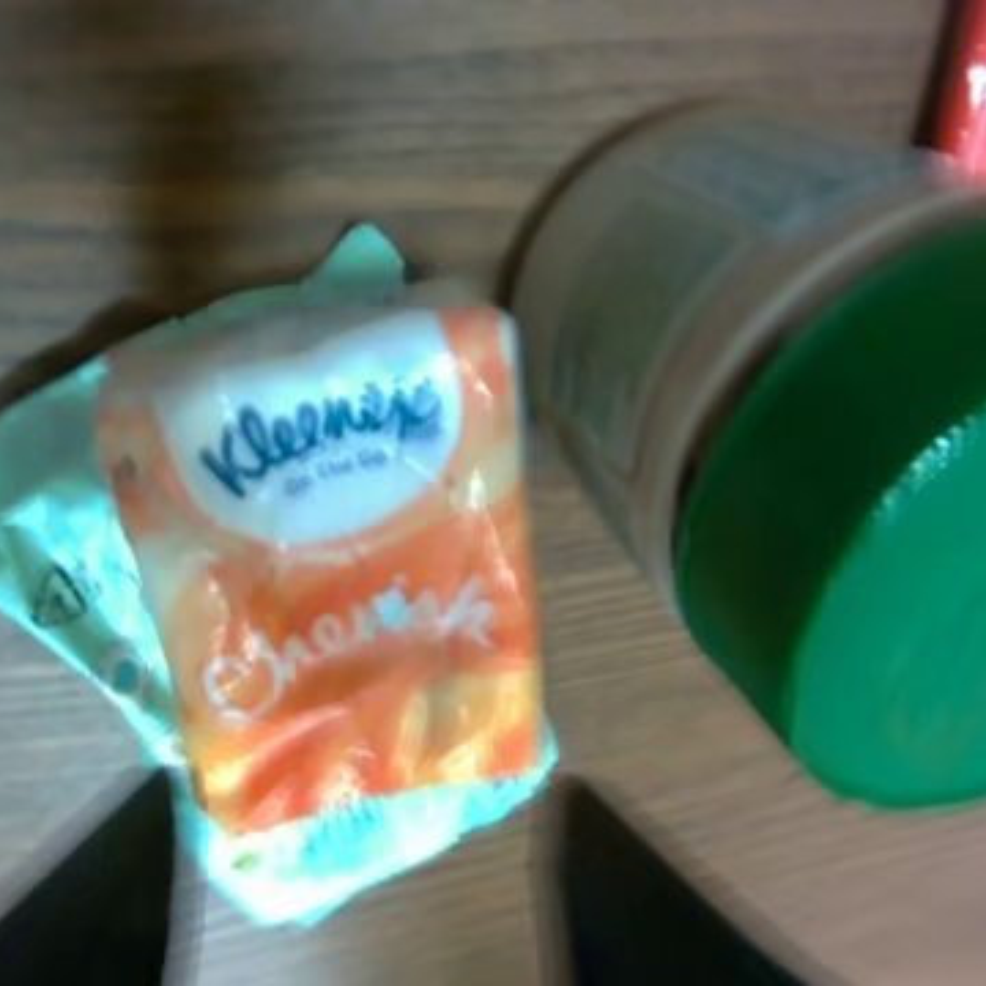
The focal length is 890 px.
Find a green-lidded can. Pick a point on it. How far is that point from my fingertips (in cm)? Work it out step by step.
Where the fingertips would meet: pixel (373, 815), depth ≈ 9.5 cm
Green-lidded can: pixel (927, 502), depth ≈ 7.6 cm
Ahead = object depth - fingertip depth = 7.6 - 9.5 = -1.9 cm
Right of the fingertips ≈ 4.8 cm
Down from the fingertips ≈ -3.4 cm
Total distance = sqrt(ahead^2 + right^2 + down^2) = sqrt((-1.9)^2 + 4.8^2 + (-3.4)^2) = 6.2 cm
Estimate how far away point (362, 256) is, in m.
0.137
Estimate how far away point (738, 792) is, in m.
0.248
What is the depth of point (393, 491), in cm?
10.4
